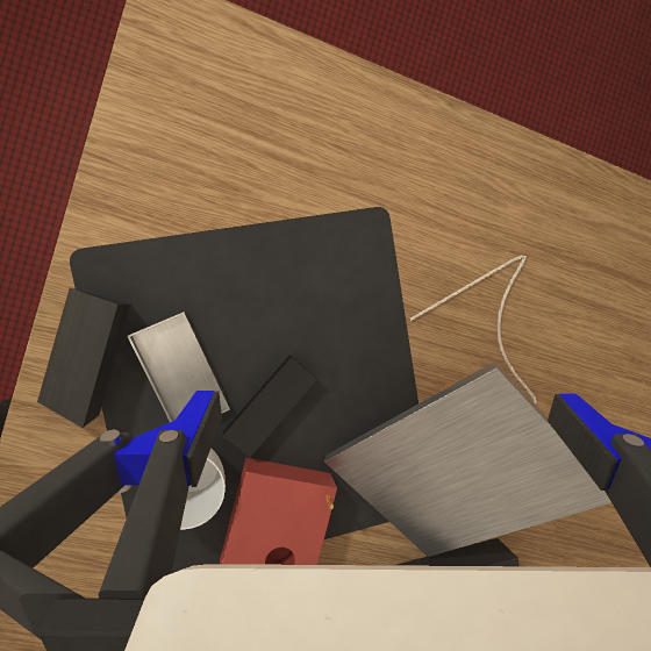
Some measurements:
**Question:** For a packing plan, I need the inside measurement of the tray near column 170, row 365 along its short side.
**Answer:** 52 millimeters.

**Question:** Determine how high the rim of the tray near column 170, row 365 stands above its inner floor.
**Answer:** 8 millimeters.

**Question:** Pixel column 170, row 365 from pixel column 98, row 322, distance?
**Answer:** 75 millimeters.

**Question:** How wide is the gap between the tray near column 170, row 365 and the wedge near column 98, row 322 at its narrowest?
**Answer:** 7 millimeters.

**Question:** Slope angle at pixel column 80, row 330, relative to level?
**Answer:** 36°.

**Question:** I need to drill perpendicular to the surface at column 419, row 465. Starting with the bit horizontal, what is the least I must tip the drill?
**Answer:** 52°.

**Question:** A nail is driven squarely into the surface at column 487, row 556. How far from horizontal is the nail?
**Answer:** 0°.

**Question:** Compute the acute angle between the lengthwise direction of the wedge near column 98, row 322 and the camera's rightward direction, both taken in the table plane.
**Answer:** 74°.

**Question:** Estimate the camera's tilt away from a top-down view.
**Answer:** 11°.

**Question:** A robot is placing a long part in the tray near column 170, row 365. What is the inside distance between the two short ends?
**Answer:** 101 millimeters.

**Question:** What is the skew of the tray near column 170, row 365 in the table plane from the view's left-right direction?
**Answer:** 67°.

